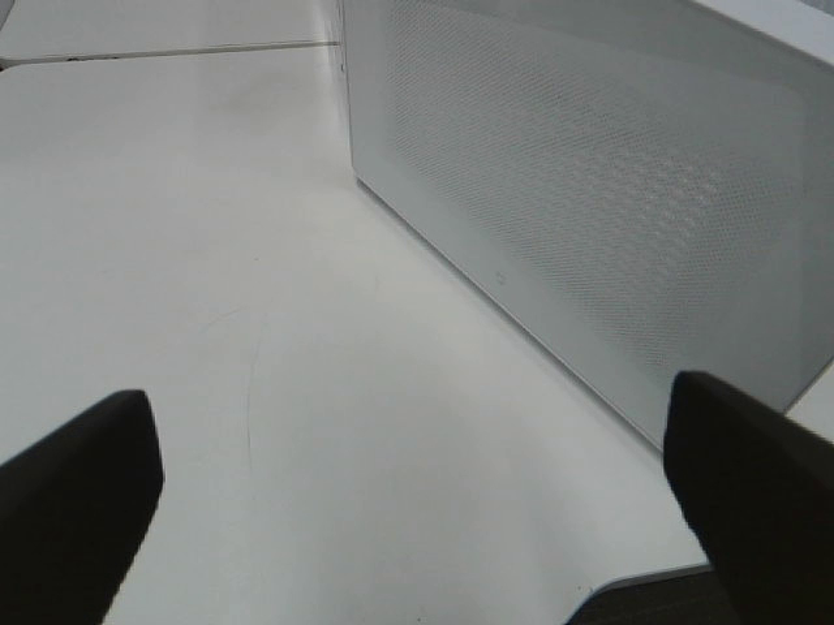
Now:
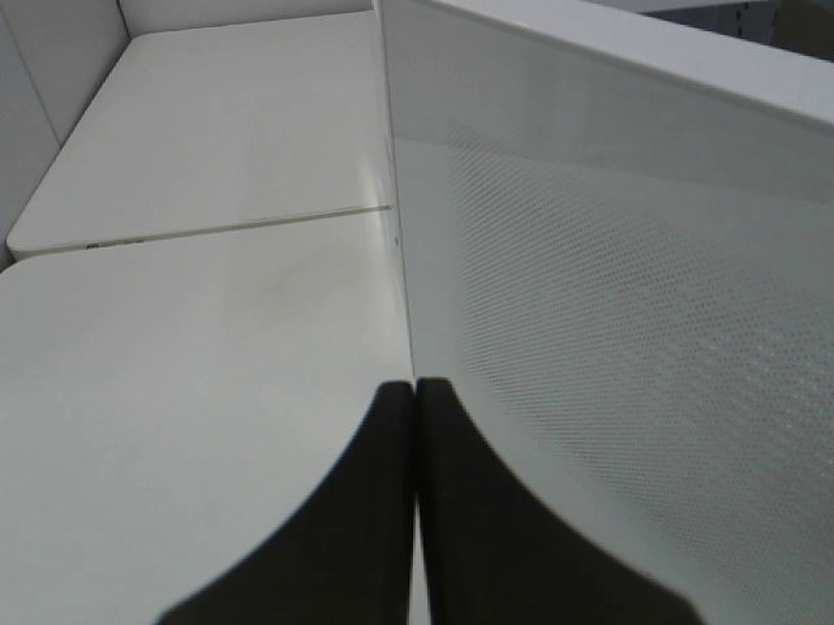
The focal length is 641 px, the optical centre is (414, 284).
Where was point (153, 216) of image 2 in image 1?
[124, 37]
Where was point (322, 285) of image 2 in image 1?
[278, 101]
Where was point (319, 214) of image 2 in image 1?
[274, 44]
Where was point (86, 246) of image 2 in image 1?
[67, 59]
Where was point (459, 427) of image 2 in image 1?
on the gripper
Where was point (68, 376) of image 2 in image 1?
[71, 157]
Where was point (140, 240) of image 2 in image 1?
[115, 56]
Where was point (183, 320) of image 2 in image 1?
[162, 122]
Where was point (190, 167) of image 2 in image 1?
out of view
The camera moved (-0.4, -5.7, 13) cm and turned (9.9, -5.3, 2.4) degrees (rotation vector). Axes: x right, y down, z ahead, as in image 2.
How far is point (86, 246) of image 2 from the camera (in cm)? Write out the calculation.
Same point in image 1: (67, 59)
Lens distortion: small
With the camera's turn undone = (67, 59) rotated by (-9.9, 5.3, -2.4) degrees = (146, 196)
Parallax in x = 146 - 86 = 60 px
Pixels from centre = 146 - 414 = -268 px
Depth = (focal length * move right - pixels from centre * move ahead) / parallax = (641 * (-0.4) - (-268) * 13) / 60 = (-256.4 - (-3484)) / 60 = 3227.6 / 60 = 53.8 cm
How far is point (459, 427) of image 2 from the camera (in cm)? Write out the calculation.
Same point in image 1: it moves with the camera, so can't triangulate
Depth by eye ≈ 9.8 cm
